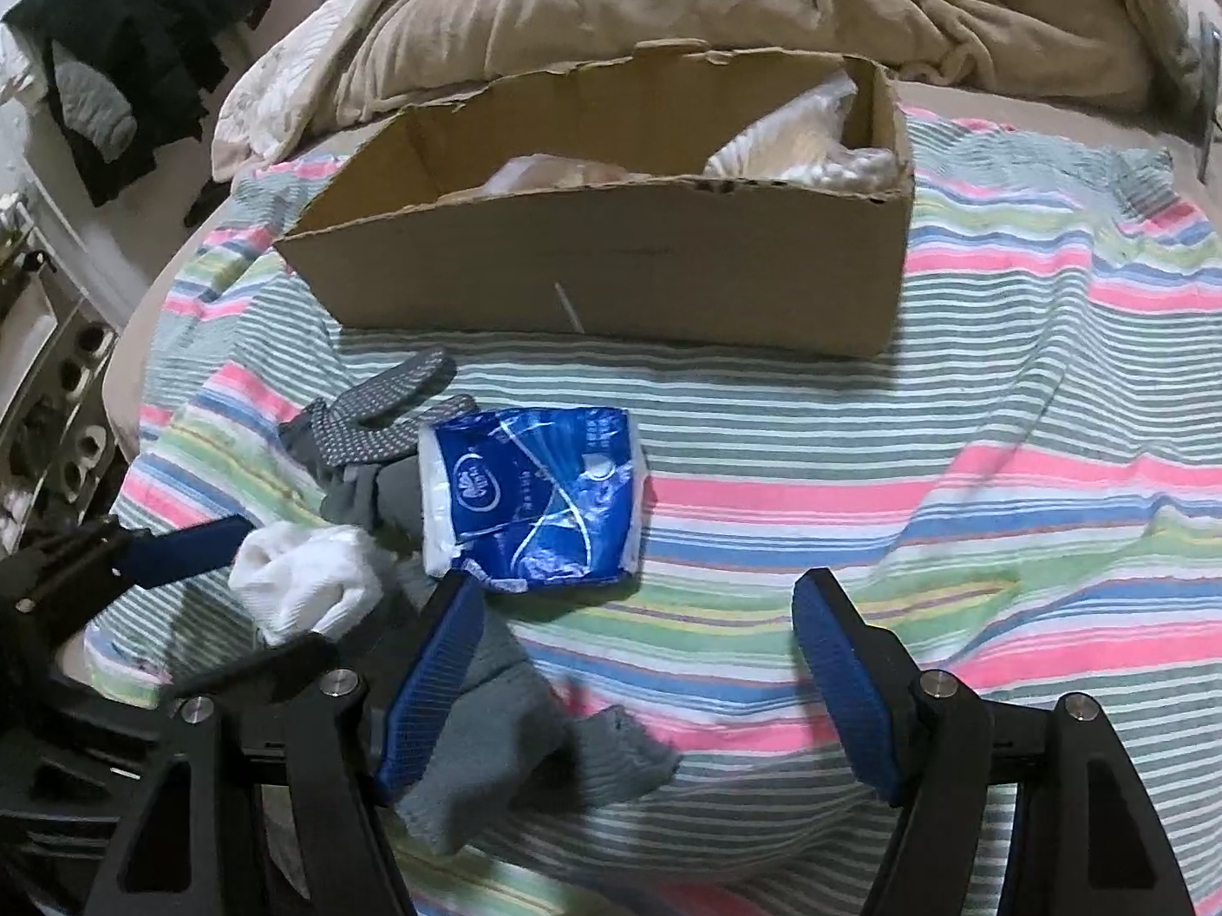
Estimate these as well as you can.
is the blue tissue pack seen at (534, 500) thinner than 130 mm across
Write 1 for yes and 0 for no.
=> 1
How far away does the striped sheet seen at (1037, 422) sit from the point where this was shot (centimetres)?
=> Roughly 14.2 cm.
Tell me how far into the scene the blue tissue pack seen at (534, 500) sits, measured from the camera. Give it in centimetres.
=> Roughly 16.9 cm.
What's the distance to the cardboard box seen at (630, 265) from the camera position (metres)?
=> Roughly 0.160 m.
